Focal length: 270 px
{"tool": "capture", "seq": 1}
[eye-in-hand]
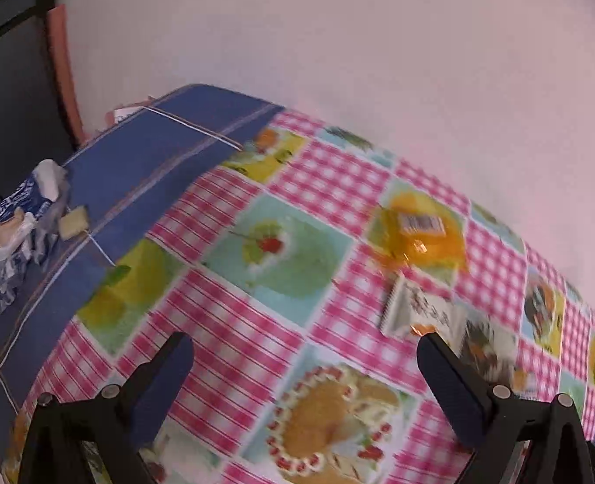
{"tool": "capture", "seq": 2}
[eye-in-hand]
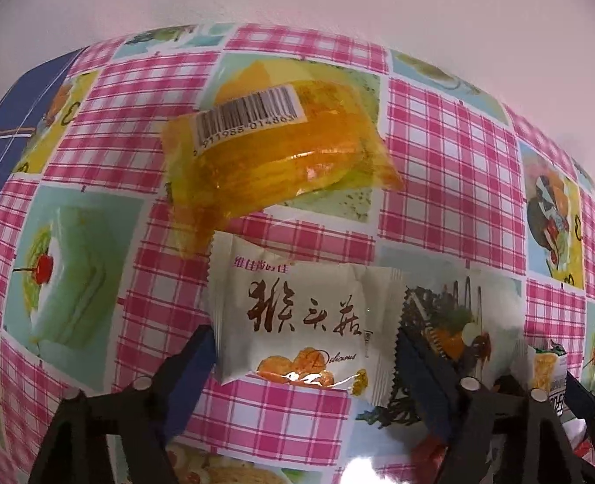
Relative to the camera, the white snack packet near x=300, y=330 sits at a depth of 9.4 cm.
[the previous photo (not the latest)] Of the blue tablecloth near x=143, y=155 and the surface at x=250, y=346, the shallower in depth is the surface at x=250, y=346.
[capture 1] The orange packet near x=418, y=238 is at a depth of 25.0 cm.
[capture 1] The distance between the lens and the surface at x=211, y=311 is 22.2 cm.
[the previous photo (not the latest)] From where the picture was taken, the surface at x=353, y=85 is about 34.2 cm away.
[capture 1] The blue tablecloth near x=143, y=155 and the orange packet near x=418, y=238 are 37.4 cm apart.
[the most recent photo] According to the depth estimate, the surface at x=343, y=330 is 9.5 cm from the camera.
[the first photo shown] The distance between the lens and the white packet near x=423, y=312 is 22.7 cm.
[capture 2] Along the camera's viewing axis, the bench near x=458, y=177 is 13.2 cm out.
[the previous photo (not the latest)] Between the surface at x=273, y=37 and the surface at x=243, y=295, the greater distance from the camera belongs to the surface at x=273, y=37.
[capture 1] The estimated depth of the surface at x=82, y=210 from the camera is 24.7 cm.
